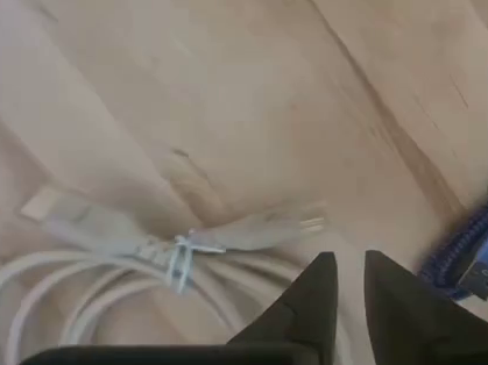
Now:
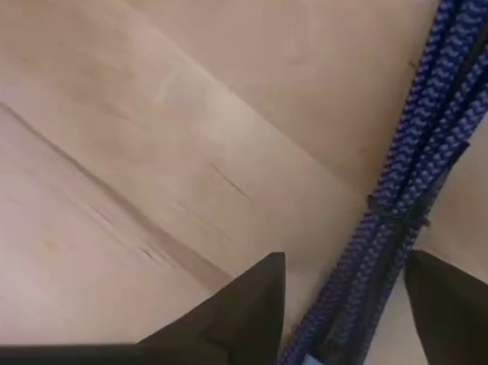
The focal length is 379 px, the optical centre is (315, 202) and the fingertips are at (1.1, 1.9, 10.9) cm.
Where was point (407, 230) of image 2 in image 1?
out of view
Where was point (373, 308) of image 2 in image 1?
out of view
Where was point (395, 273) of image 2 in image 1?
out of view
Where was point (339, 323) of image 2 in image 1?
out of view
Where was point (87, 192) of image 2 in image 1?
[345, 74]
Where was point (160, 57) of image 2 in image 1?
out of view
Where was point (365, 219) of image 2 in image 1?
out of view
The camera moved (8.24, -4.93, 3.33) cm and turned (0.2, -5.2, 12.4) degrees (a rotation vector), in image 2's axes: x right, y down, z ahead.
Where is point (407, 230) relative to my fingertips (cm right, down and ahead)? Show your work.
In image 1: out of view, so can't triangulate
Estimated depth ~ 9.5 cm
Right of the camera = (x - centre x) * depth / focal length = (407 - 315) * 9.5 / 379 = 2.3 cm
Down from the camera = (y - centre y) * depth / focal length = (230 - 202) * 9.5 / 379 = 0.7 cm
Offset = (right, down, depth) - fingertips = (2.3, 0.7, 9.5) - (1.1, 1.9, 10.9) = (1.2, -1.2, -1.4) cm
Between the fingers? maybe
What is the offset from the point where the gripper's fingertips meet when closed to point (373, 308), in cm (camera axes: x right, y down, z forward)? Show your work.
In image 1: out of view, so can't triangulate
Estimated depth ~ 10.1 cm
Right of the camera = (x - centre x) * depth / focal length = (373 - 315) * 10.1 / 379 = 1.5 cm
Down from the camera = (y - centre y) * depth / focal length = (308 - 202) * 10.1 / 379 = 2.8 cm
Offset = (right, down, depth) - fingertips = (1.5, 2.8, 10.1) - (1.1, 1.9, 10.9) = (0.4, 0.9, -0.8) cm
Between the fingers? yes
